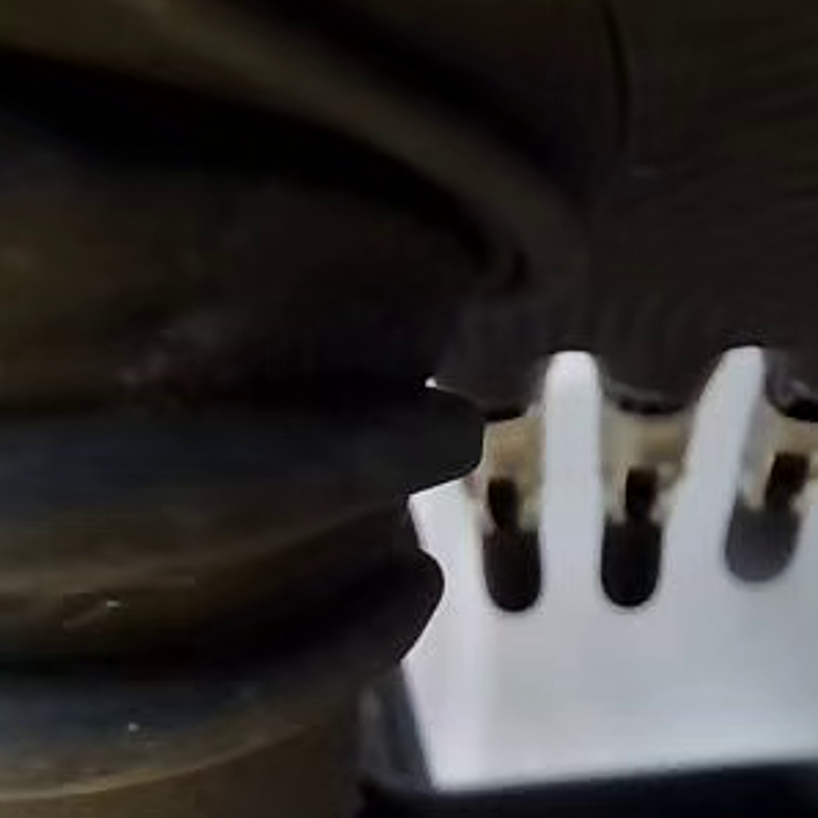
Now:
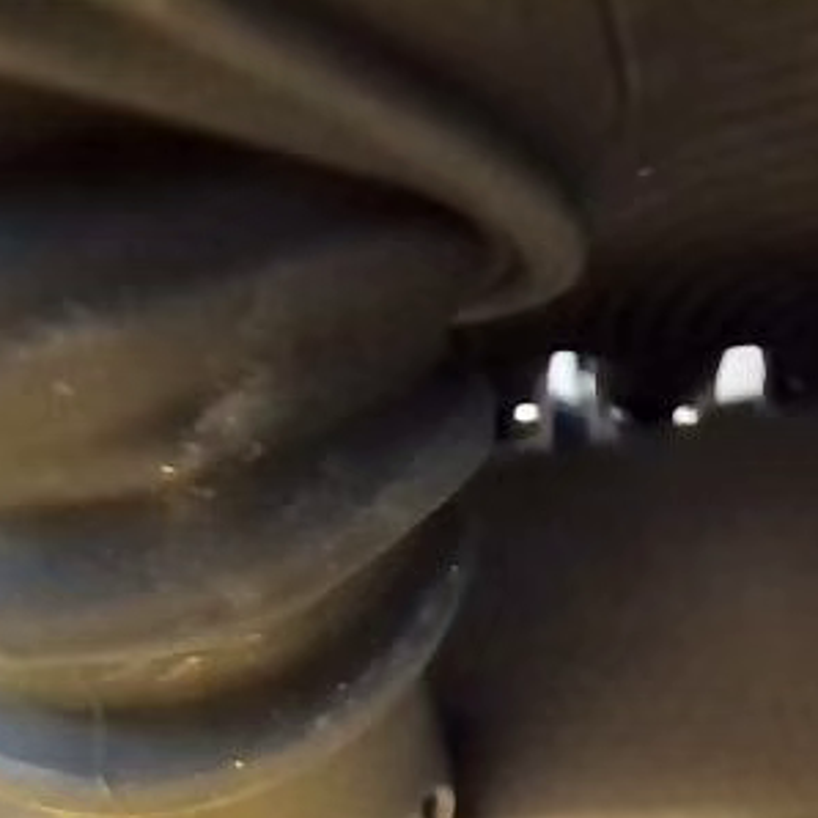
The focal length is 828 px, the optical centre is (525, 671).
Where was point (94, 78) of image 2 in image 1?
on the gripper
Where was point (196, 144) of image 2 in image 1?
on the gripper
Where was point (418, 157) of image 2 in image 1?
on the gripper
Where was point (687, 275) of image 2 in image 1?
on the gripper
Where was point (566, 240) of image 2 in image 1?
on the gripper
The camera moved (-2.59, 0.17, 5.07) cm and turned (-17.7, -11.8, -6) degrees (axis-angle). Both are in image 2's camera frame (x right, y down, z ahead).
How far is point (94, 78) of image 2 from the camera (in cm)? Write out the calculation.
Same point in image 1: it moves with the camera, so can't triangulate
Depth by eye ~ 3.7 cm
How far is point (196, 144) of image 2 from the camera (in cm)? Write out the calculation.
Same point in image 1: it moves with the camera, so can't triangulate
Depth by eye ~ 4.4 cm
